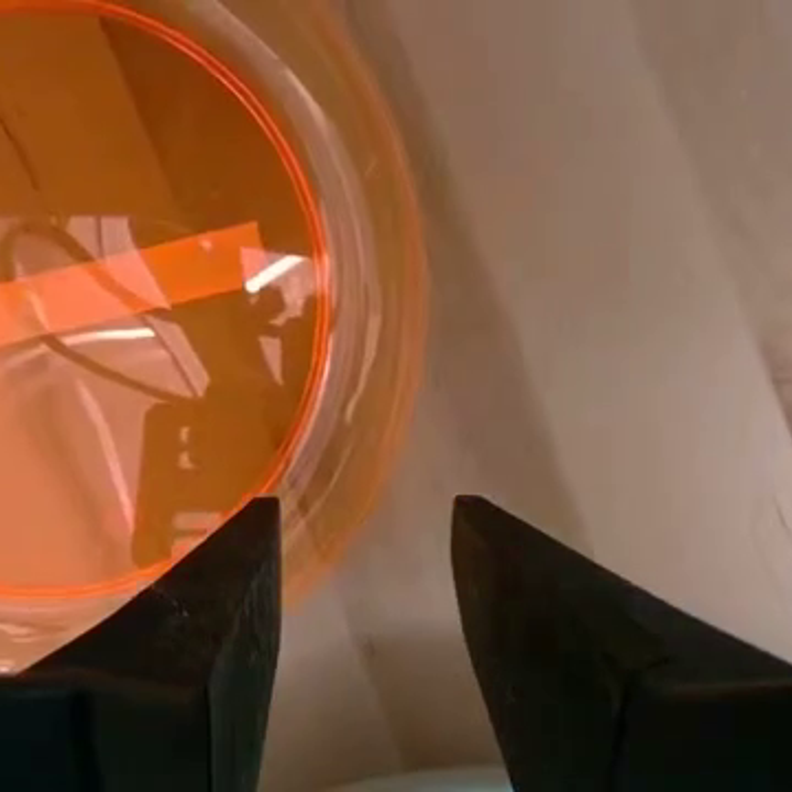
the orange translucent plate @ [27, 331] lateral side relative to the gripper:
left
forward fingertip travel left to the orange translucent plate @ [27, 331]:
4.1 cm
the orange translucent plate @ [27, 331] above/below tool axis (wrist cam):
1.9 cm up
